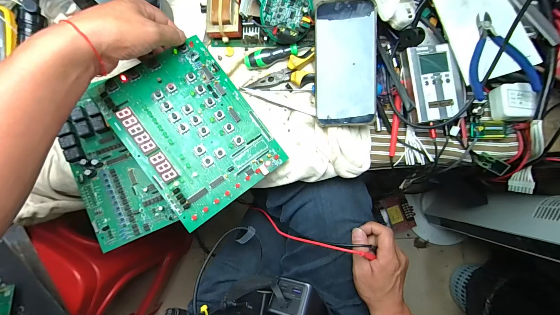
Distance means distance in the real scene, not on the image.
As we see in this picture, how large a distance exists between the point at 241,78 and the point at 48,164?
31.5cm

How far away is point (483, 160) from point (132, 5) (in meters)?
0.47

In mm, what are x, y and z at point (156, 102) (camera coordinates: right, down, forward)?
(-159, -71, 338)

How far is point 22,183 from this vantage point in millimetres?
231

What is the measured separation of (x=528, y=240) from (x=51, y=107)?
802mm

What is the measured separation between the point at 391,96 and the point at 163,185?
32.4 centimetres

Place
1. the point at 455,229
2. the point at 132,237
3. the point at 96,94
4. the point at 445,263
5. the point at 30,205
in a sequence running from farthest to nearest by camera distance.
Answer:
the point at 445,263 → the point at 455,229 → the point at 30,205 → the point at 132,237 → the point at 96,94

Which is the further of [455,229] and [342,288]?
[455,229]

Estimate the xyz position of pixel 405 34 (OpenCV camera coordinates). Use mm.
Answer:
(165, -162, 347)

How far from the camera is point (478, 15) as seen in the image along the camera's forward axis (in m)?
0.34

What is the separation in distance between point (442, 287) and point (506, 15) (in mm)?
972

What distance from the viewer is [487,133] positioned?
364 mm

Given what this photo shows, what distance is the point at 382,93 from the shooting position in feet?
1.20

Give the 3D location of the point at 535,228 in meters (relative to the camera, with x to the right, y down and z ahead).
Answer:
(0.528, 0.147, 0.542)

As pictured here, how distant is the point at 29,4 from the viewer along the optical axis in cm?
34.3

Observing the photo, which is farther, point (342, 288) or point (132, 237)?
point (342, 288)

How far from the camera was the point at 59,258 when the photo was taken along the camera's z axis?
0.60m

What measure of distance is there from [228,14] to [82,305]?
0.69 meters

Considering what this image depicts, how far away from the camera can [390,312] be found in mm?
374

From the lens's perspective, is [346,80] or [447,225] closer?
[346,80]

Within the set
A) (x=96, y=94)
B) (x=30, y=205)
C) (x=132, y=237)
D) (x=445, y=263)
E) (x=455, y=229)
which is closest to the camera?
(x=96, y=94)

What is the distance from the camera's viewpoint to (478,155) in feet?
1.20

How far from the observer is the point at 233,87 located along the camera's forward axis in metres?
0.36
